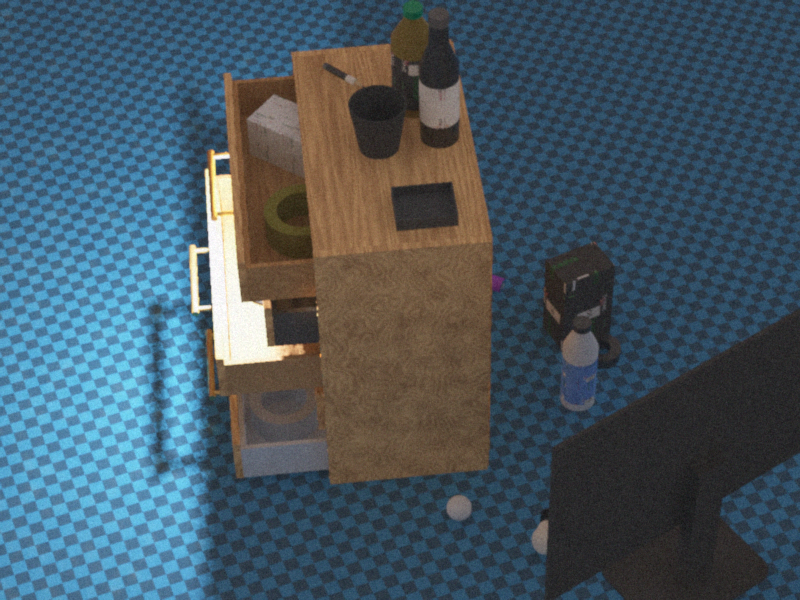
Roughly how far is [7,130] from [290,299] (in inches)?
40.77

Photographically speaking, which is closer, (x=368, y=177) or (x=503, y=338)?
(x=368, y=177)

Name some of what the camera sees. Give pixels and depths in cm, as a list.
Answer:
- bottle (439, 85): 290.5 cm

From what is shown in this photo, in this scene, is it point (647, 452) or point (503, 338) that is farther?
point (503, 338)

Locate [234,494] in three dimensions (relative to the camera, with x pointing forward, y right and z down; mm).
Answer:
(3187, -267, 314)

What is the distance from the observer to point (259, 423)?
3.228 metres

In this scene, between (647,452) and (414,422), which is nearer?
(647,452)

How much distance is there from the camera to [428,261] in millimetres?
2862

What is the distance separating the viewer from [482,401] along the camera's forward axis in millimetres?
3093

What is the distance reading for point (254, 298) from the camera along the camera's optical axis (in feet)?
9.543

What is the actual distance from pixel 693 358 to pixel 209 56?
1225 mm

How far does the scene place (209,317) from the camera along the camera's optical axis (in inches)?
136.53

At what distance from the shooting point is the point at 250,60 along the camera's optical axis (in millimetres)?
3970

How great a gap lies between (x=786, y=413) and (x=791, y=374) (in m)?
0.089

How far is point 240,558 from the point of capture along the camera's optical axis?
3097 mm

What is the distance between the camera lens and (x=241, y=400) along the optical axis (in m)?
3.219

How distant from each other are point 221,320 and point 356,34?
1144mm

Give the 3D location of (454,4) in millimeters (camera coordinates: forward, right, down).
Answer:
(4085, 113, -611)
